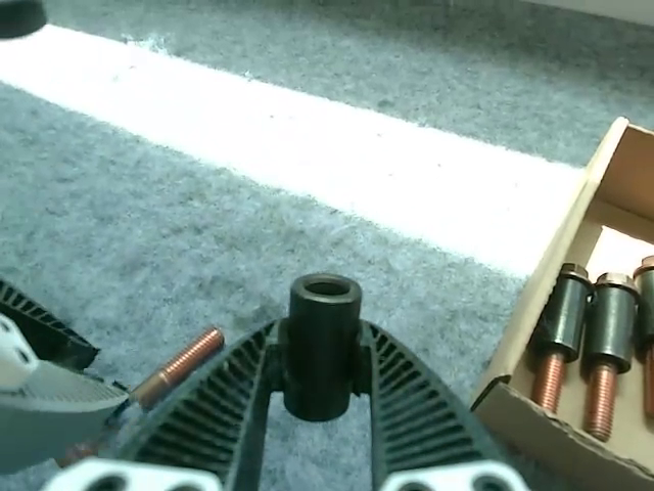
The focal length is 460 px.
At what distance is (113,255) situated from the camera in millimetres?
236

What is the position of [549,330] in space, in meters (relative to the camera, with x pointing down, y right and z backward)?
(0.036, 0.089, -0.195)

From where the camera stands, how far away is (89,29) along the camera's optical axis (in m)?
0.361

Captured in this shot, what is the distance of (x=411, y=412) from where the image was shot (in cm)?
9.2

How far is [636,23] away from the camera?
36.8 centimetres

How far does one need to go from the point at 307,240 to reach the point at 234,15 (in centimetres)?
23.5

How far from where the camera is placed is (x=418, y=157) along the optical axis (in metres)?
0.278

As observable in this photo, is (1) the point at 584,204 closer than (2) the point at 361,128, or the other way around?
(1) the point at 584,204

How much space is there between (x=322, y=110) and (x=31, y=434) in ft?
0.795

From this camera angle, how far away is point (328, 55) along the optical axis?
0.340m

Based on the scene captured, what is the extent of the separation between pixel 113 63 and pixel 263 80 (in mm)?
111

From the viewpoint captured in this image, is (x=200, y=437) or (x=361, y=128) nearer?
(x=200, y=437)

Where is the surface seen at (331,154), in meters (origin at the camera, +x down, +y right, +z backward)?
(-0.055, -0.004, -0.279)

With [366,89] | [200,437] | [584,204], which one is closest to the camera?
[200,437]

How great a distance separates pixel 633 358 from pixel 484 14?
0.292m

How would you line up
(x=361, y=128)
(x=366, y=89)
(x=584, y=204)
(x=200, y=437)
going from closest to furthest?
(x=200, y=437)
(x=584, y=204)
(x=361, y=128)
(x=366, y=89)

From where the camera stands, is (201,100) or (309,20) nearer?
(201,100)

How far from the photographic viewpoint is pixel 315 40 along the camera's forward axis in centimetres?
35.2

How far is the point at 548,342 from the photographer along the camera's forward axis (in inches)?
7.57

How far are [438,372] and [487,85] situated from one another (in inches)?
8.39

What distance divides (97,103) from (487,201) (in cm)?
25.7

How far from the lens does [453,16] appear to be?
0.372 metres

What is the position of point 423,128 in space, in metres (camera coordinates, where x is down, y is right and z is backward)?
(-0.075, 0.054, -0.293)
